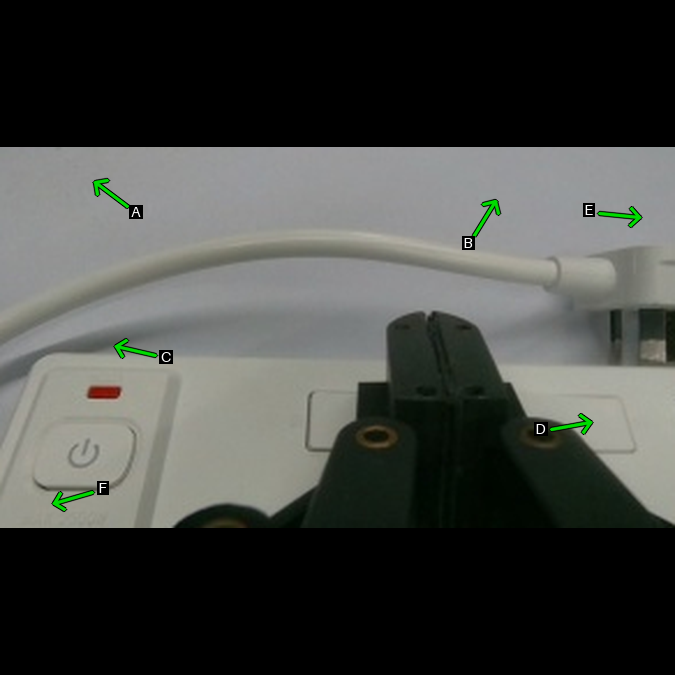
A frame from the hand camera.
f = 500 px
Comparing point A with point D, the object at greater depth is point A.
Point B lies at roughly 0.187m from the camera.
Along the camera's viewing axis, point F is 0.099m out.
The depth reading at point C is 0.150m.
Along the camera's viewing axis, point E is 0.185m out.
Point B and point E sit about 0.057m from each other.
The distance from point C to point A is 0.071m.
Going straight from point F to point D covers 0.112m.
